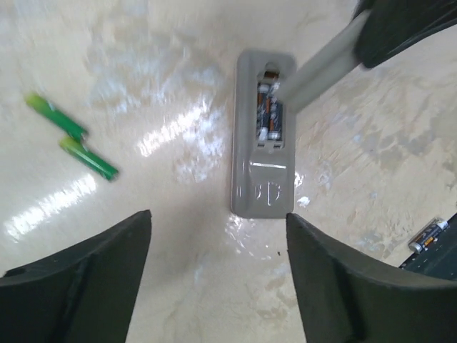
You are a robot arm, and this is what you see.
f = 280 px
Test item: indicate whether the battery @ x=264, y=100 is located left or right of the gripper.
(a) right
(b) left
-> (a)
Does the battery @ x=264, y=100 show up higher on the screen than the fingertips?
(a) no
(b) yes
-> (b)
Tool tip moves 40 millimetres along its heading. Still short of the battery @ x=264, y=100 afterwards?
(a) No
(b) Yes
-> (b)
